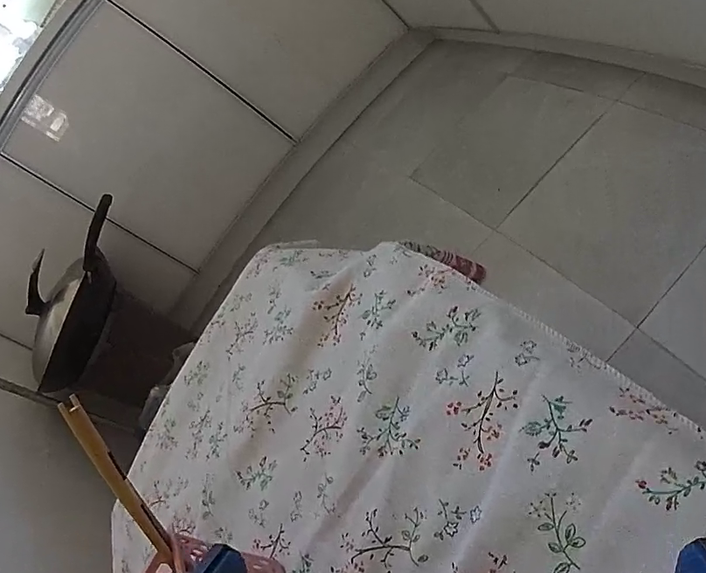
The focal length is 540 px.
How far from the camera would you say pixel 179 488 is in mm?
537

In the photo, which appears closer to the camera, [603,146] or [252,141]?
[603,146]

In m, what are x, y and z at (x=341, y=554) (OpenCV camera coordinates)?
(-0.013, 0.182, 0.339)

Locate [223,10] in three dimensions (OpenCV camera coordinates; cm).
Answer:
(-32.1, -64.3, 110.3)

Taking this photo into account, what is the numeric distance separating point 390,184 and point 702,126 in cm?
61.5

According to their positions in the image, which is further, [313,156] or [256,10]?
[313,156]

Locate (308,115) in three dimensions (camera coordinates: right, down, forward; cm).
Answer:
(-12.4, -42.9, 130.6)

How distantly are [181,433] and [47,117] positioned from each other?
35.18 inches

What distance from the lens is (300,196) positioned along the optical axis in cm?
136.3

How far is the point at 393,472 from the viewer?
341 mm

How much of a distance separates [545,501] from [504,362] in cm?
9.5

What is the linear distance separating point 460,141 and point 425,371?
0.724m

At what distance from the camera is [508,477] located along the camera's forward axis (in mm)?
278

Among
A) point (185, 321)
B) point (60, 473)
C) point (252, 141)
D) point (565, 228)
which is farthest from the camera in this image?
point (185, 321)

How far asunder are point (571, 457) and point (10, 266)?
1328 millimetres

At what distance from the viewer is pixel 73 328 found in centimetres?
98.0

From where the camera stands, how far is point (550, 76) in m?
0.913

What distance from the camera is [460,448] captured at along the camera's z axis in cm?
31.5

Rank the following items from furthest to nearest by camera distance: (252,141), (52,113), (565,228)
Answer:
(252,141) > (52,113) > (565,228)

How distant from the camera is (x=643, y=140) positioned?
2.224ft

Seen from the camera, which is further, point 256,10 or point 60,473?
point 256,10

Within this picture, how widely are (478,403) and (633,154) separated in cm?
54.5

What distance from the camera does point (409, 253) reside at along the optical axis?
46.5 centimetres
